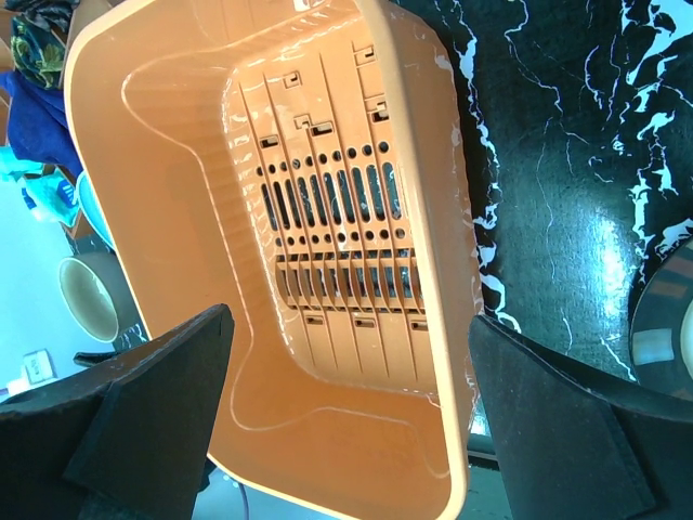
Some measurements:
Prompt: Say which is nearer to the lens: the surface at (276, 216) or the surface at (626, 106).
Response: The surface at (626, 106)

Prompt: What is the distance between the camera and the surface at (317, 339)?
Response: Approx. 47.5 cm

Prompt: Could you tell me how far apart the surface at (657, 288) and the surface at (626, 106) really are?
Response: Approx. 12.7 cm

Prompt: What's the distance from my viewpoint to the surface at (478, 408)?
Response: Approx. 43.6 cm

Prompt: In the actual world, the surface at (557, 303) is how far from the surface at (276, 216)?
Response: Approx. 27.8 cm

Prompt: How far off is the surface at (259, 180) from whoever took this picture?
Response: Approx. 43.5 cm

Prompt: What depth would a depth sensor at the camera report for the surface at (657, 288)?
Response: Approx. 29.3 cm

